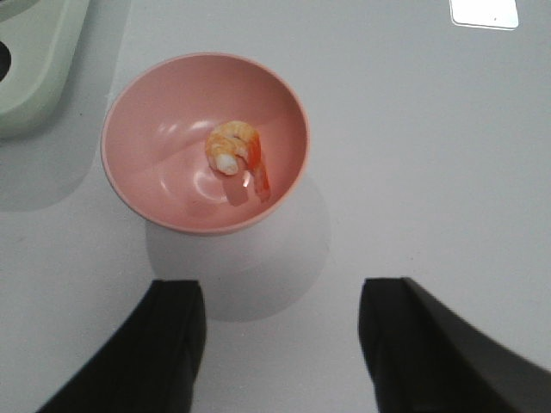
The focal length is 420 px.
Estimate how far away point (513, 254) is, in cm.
31.9
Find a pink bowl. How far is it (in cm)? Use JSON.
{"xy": [161, 120], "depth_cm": 31.3}
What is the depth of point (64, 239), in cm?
30.8
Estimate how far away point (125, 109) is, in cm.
28.7
